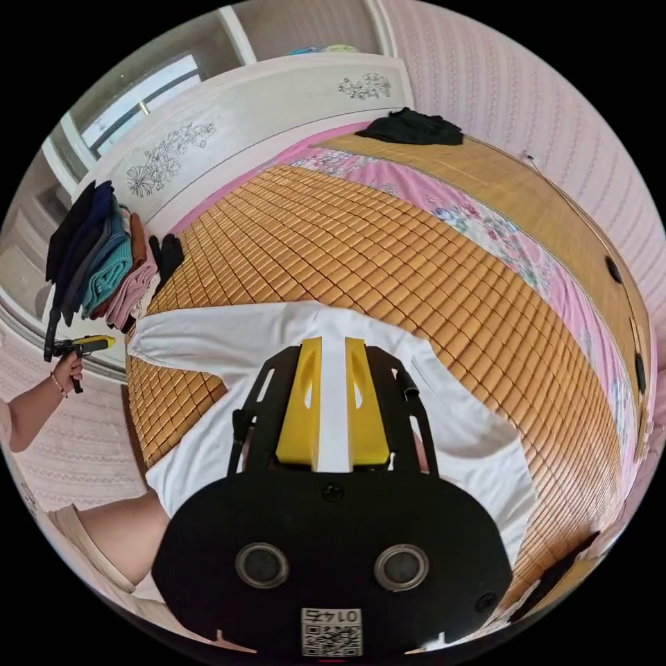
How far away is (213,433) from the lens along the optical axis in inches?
9.99

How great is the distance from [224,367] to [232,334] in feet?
0.203

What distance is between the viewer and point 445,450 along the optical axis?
207mm

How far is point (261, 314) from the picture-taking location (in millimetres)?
322

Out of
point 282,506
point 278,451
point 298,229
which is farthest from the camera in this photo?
point 298,229

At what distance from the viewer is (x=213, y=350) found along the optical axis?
0.317m

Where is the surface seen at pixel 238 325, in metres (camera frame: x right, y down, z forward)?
(-0.171, -0.026, 0.324)

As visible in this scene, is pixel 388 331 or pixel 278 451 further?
pixel 388 331

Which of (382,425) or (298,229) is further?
(298,229)

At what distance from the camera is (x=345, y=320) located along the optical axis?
284mm

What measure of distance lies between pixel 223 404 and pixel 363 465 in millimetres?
277

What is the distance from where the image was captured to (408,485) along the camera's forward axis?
4.4 centimetres

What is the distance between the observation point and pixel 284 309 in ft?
1.037

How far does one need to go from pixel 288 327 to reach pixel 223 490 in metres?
0.268

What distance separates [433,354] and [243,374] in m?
0.288

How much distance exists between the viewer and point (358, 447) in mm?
61

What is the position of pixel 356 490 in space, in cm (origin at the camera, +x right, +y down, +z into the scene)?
(0.6, 4.1, 4.4)

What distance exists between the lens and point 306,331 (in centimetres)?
28.8

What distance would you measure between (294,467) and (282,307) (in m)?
0.289

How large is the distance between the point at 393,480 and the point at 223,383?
1.052 ft

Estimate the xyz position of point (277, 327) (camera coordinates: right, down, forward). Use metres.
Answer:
(-0.092, -0.020, 0.305)

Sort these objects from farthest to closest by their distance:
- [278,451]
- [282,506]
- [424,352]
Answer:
[424,352], [278,451], [282,506]

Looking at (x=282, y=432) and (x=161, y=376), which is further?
(x=161, y=376)
